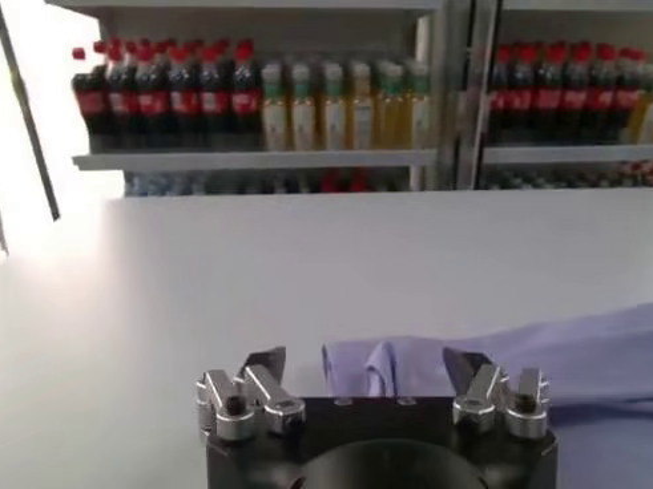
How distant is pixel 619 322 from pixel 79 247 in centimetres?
49.8

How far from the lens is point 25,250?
45.3 centimetres

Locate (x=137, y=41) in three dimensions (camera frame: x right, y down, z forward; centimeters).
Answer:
(-49.7, -53.3, 117.2)

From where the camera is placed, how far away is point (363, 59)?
118.9 cm

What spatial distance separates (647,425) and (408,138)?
0.93 meters

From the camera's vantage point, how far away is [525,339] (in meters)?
0.31

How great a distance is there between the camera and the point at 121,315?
0.35 m

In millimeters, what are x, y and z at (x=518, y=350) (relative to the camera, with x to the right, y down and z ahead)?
(134, 74, 302)

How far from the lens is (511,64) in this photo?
107.4 centimetres

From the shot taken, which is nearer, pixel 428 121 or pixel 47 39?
pixel 428 121

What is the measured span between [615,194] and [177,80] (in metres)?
0.91

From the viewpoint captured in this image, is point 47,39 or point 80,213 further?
point 47,39

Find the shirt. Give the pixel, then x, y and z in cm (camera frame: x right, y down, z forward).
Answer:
(577, 359), at (17.0, 7.8, 28.8)

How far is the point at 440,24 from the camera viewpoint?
1.06 metres

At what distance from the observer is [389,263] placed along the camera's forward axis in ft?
1.40

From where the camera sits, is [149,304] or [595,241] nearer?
[149,304]

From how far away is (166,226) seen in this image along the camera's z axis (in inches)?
19.91

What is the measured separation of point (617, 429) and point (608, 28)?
1.52 metres
